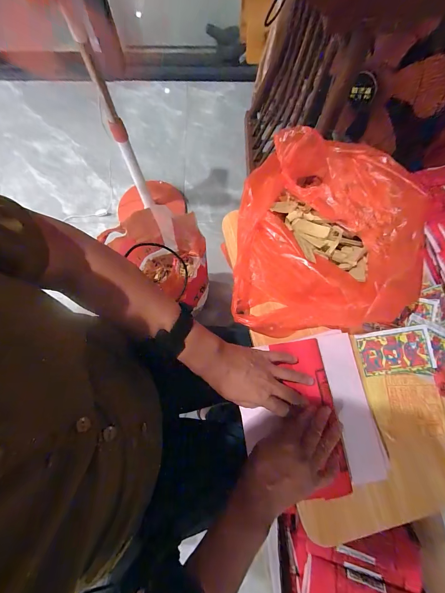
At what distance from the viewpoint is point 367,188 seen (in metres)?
0.438

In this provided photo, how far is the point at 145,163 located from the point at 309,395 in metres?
1.336

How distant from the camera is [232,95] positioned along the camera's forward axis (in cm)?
128.9

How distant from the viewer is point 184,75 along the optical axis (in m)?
1.373

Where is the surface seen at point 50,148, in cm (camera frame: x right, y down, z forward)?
(-80.1, -68.7, 123.6)

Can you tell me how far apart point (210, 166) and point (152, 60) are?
65.2cm

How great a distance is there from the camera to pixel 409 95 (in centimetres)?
84.0

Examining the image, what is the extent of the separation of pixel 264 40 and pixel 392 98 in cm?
59.6

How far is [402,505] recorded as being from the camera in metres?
0.396

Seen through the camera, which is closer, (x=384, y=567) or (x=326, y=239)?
(x=326, y=239)

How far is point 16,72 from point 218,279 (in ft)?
5.146

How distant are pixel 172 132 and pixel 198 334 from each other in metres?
1.296

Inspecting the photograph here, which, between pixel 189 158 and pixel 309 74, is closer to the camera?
pixel 309 74

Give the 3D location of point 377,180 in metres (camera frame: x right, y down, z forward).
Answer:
(0.253, -0.189, 0.433)

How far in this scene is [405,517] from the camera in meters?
0.392

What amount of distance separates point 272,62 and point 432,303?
1133mm

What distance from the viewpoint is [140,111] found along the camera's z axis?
1.301 metres

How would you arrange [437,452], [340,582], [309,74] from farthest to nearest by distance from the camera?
[309,74] → [340,582] → [437,452]

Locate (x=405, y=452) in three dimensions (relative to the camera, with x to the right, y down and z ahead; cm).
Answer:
(28.5, 24.4, 41.5)

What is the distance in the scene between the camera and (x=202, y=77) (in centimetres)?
139.5

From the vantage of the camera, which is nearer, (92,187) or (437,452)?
(437,452)

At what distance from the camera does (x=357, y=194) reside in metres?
0.443

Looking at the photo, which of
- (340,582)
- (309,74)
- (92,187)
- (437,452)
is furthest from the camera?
(92,187)
